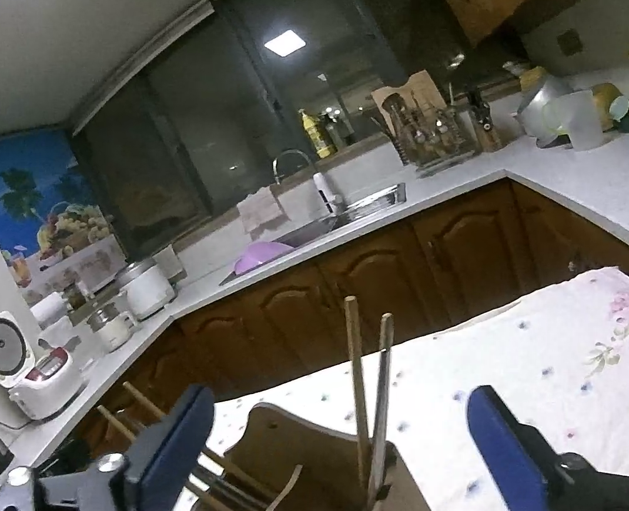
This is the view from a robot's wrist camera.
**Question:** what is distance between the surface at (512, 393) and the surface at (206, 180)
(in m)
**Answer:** 1.991 meters.

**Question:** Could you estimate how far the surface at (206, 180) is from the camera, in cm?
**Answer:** 202.9 centimeters.

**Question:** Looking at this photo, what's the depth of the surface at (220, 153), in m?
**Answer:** 1.961 meters.

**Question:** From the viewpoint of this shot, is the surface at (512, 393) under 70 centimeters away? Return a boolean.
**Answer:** True

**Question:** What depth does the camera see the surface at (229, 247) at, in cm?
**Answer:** 194.2 centimeters.

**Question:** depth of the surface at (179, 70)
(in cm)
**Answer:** 186.3 centimeters.

